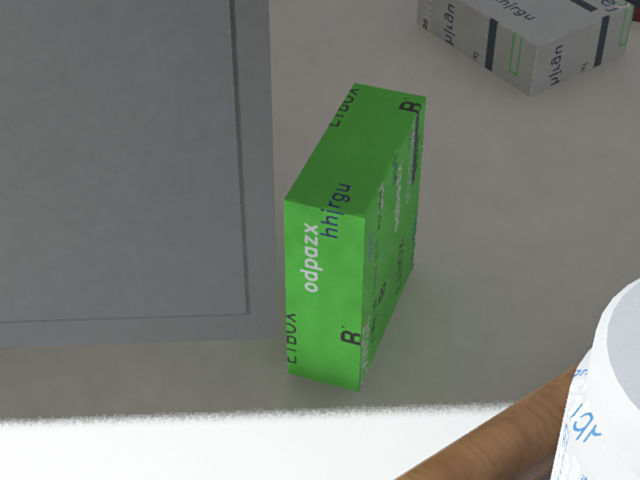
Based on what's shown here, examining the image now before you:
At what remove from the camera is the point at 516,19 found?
0.568m

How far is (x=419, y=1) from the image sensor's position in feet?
2.006

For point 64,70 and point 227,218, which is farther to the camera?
point 227,218

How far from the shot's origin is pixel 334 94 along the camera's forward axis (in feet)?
1.870

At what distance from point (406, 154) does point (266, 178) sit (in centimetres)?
12.1

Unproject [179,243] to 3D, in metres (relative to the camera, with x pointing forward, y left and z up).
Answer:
(0.308, 0.038, -0.001)

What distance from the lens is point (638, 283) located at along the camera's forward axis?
24.6 centimetres

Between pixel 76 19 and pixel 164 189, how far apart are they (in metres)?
0.052

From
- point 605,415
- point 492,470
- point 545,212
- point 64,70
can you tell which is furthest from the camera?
point 545,212

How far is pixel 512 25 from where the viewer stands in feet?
1.849

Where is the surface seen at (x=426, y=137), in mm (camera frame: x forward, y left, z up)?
(542, -50, 48)

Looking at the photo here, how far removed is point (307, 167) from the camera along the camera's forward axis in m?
0.385

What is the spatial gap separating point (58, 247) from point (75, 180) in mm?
23

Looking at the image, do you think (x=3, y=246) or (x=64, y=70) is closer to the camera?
(x=64, y=70)

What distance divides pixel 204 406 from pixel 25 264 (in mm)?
124

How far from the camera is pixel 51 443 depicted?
402 millimetres

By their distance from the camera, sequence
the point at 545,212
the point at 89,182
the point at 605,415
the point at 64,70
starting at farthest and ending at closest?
the point at 545,212, the point at 89,182, the point at 64,70, the point at 605,415

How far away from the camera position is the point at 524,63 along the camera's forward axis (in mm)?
561

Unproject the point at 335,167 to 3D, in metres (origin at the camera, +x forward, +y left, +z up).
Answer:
(0.385, -0.005, 0.024)

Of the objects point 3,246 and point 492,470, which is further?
point 492,470

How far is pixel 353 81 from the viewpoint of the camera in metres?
0.579

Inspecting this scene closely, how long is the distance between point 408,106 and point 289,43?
0.207 meters

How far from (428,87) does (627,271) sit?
154 mm
